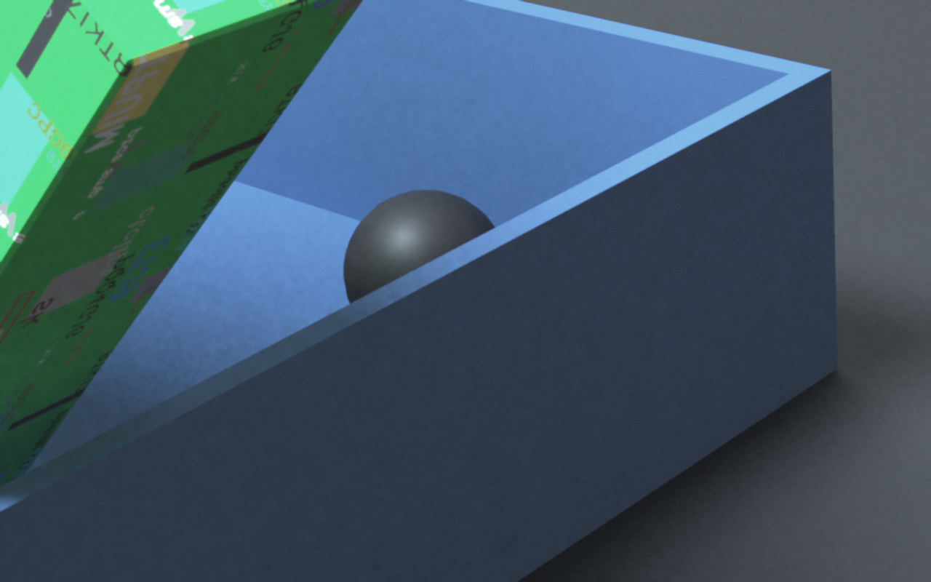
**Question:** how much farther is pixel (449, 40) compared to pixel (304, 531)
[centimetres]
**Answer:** 16.4

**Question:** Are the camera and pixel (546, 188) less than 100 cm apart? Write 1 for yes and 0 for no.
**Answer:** 1

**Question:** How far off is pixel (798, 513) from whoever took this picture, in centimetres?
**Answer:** 51.5

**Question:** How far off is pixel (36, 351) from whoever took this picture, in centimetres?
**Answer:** 40.3

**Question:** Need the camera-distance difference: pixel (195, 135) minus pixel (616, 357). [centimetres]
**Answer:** -13.9

